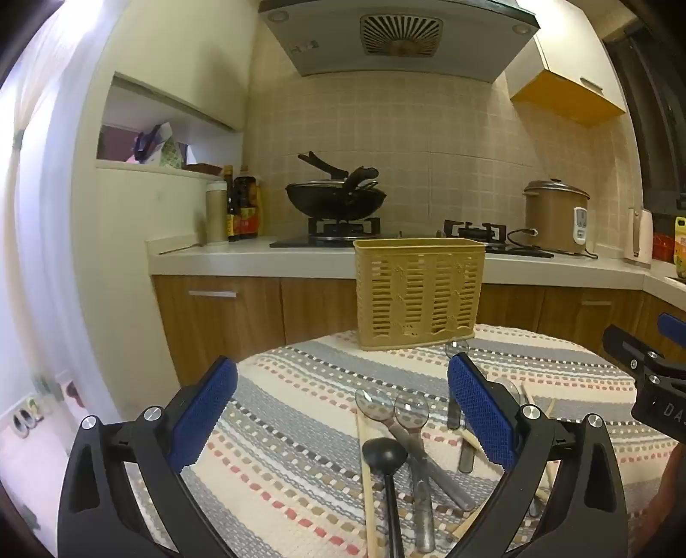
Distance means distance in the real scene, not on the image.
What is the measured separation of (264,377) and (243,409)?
0.197ft

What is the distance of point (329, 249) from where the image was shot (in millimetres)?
561

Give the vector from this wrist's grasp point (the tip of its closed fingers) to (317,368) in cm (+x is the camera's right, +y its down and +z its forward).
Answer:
(-3.2, 7.3, 19.4)

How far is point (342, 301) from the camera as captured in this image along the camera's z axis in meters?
0.539

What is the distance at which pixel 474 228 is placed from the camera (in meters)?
0.730

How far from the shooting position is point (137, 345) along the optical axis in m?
0.533

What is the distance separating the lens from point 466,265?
339 millimetres

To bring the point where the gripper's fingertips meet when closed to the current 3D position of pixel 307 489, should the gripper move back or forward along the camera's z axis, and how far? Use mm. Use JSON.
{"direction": "forward", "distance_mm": 25}

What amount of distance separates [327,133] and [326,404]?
1.066 meters

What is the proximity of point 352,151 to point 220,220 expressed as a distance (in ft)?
1.992

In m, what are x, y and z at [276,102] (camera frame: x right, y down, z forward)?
(-0.304, -0.833, 0.978)

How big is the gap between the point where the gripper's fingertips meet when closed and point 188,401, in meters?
0.079

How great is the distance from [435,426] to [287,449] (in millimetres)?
138

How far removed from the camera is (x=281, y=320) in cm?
57.7

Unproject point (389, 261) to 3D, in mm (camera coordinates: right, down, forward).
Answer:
(59, -29, 330)

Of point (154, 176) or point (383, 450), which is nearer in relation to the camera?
point (383, 450)

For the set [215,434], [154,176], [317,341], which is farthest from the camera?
[154,176]

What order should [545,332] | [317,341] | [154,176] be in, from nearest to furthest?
[317,341], [545,332], [154,176]

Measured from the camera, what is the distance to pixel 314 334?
0.574 meters

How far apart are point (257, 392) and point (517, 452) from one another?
11.05 inches

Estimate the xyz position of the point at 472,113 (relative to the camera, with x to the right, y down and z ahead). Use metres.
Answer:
(0.568, -0.749, 0.879)

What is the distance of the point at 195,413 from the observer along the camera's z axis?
69 mm

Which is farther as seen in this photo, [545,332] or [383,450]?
[545,332]

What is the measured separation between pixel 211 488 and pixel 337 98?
1.263 metres

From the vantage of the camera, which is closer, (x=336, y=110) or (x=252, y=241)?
(x=252, y=241)

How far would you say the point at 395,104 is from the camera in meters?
0.923

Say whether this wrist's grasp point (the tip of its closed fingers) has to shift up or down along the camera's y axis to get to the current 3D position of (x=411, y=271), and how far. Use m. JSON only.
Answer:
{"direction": "up", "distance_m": 0.052}
